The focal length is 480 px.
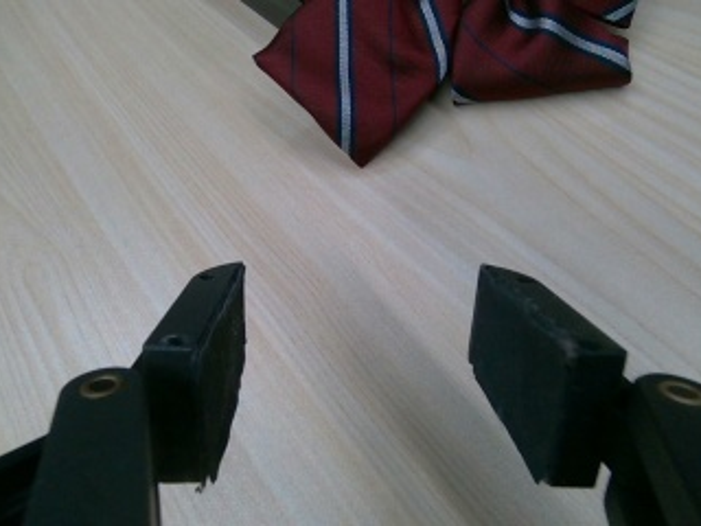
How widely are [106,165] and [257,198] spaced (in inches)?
3.08

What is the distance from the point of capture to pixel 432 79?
18.4cm

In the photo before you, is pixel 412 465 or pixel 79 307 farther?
pixel 79 307

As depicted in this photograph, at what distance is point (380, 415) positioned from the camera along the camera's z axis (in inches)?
6.13

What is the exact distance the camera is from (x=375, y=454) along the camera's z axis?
0.151 metres

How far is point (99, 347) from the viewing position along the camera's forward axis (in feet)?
0.578

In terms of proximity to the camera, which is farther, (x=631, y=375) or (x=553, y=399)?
(x=631, y=375)

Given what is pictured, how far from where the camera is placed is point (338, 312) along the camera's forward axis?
171 mm

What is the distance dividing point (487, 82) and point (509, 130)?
20mm

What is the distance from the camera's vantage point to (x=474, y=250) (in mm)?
174

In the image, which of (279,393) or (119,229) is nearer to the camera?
(279,393)

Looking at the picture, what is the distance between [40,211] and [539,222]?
0.690 ft

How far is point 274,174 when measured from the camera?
19.7 cm

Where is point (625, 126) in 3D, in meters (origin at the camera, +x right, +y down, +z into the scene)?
(0.103, -0.051, 0.186)

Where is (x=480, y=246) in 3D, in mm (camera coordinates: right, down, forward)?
(46, -6, 174)

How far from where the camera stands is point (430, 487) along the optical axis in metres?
0.146
